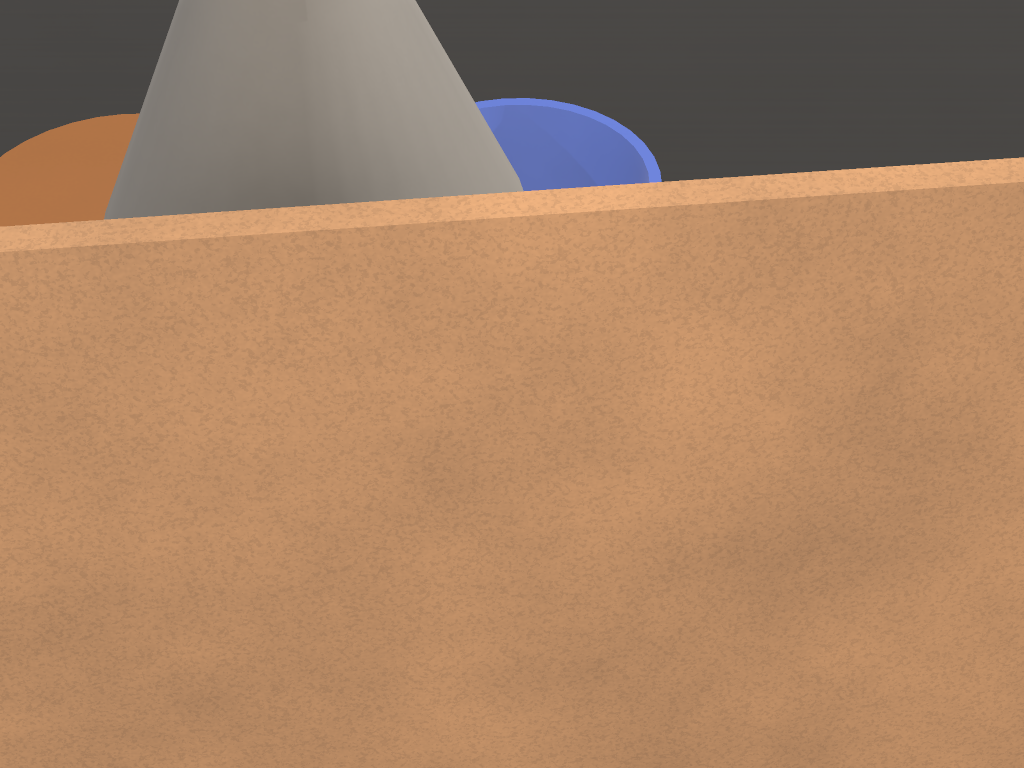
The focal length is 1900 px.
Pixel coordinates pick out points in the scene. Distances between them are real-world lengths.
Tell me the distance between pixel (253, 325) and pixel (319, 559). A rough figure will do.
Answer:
2 inches
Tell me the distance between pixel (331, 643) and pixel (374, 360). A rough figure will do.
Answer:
3 inches
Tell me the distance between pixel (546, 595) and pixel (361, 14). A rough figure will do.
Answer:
4 inches
